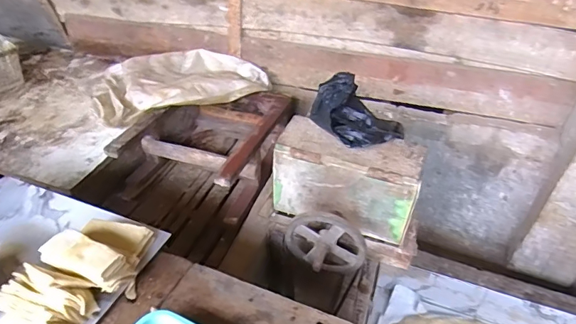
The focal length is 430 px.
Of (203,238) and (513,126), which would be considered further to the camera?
(513,126)

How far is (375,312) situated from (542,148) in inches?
35.43

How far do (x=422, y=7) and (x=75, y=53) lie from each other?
1.529 meters

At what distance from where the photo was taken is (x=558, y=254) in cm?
167.0

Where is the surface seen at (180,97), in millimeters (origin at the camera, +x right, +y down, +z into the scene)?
(-388, -232, 1541)

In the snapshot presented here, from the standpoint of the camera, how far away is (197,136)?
174.9 centimetres

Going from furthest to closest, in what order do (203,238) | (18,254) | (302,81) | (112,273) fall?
(302,81)
(203,238)
(18,254)
(112,273)

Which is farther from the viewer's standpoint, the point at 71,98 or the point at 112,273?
the point at 71,98

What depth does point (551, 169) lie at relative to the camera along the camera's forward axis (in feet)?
5.364

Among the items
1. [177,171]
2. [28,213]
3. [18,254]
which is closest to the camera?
[18,254]

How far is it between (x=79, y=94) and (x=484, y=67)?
1607mm

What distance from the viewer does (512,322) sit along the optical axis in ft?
5.202

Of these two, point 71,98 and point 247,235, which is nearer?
point 247,235

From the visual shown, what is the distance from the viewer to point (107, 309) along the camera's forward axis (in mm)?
751

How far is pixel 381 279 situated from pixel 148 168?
990mm

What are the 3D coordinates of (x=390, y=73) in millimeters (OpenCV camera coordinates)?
(403, -347, 1680)

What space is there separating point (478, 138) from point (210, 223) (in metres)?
1.081

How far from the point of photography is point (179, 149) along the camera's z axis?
1522 millimetres

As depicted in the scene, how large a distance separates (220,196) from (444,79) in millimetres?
962

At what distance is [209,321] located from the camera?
742 mm

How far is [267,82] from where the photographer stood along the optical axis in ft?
5.924

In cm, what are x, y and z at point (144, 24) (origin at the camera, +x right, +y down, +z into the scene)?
(-63.7, -61.2, 190.4)

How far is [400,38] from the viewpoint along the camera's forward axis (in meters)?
1.596
